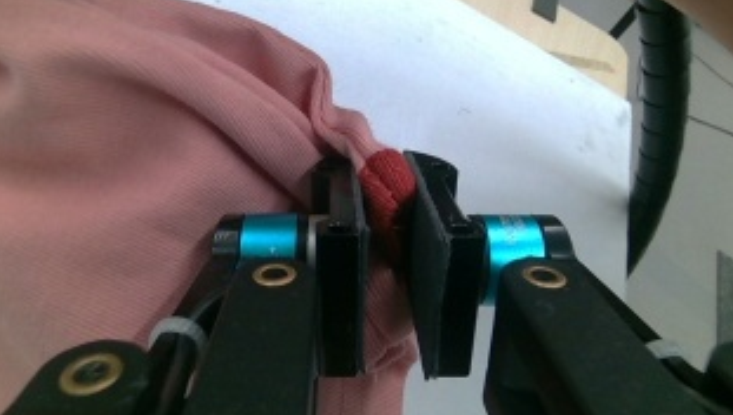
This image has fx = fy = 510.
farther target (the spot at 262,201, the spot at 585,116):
spot at 585,116
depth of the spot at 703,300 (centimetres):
125
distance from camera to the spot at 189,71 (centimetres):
11
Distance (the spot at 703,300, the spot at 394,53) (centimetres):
128
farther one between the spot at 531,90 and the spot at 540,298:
spot at 531,90
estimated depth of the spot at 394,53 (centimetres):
28
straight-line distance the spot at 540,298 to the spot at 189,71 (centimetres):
9
